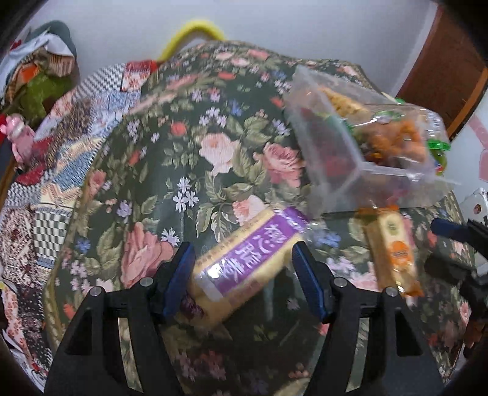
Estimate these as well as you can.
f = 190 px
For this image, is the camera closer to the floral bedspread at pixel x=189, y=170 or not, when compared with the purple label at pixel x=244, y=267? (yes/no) No
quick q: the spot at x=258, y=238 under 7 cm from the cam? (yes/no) No
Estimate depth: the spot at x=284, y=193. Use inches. 6.9 in
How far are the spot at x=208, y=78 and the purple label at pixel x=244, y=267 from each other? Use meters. 0.243 m
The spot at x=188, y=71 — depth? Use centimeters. 28.0 cm
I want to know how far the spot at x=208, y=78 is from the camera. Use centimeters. 22.2 cm
